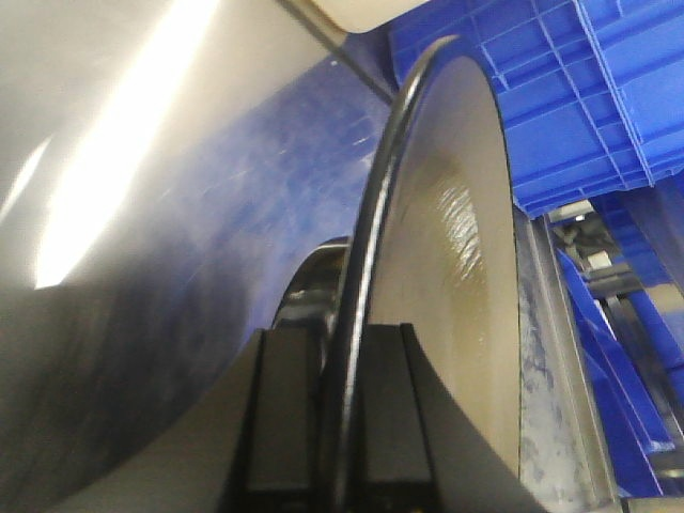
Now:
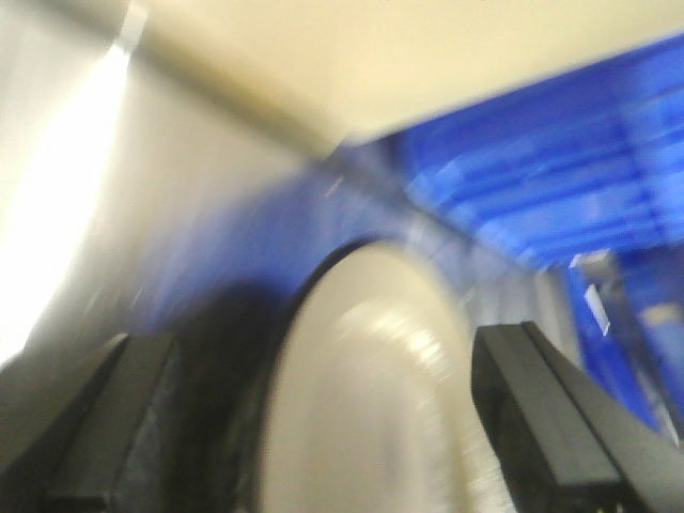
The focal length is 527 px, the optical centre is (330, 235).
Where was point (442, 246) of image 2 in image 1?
hidden
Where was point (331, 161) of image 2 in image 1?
[342, 48]
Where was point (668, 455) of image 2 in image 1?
on the gripper
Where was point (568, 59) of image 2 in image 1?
out of view
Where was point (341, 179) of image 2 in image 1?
[349, 64]
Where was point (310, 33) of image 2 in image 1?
out of view
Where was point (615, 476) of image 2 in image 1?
on the gripper
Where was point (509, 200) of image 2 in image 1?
hidden
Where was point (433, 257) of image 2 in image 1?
hidden
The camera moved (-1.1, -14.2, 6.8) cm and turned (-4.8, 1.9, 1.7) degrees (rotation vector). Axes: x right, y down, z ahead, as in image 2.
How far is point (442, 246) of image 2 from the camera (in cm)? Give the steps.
Same point in image 1: hidden, so can't triangulate
Depth ≈ 47.5 cm
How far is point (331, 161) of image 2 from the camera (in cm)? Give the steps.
Same point in image 1: (342, 48)
Lens distortion: small
Without the rotation = (342, 48) rotated by (4.8, -1.9, -1.7) degrees = (318, -3)
Parallax in y = -3 − 161 = -164 px
Pixels from centre = -3 − 235 = -238 px
Depth = (focal length × move down − pixels from centre × move ahead) ÷ parallax = (527 × (-14.2) − (-238) × 6.8) ÷ (-164) = (-7483.4 − (-1618.4)) ÷ (-164) = -5865 ÷ (-164) = 35.8 cm
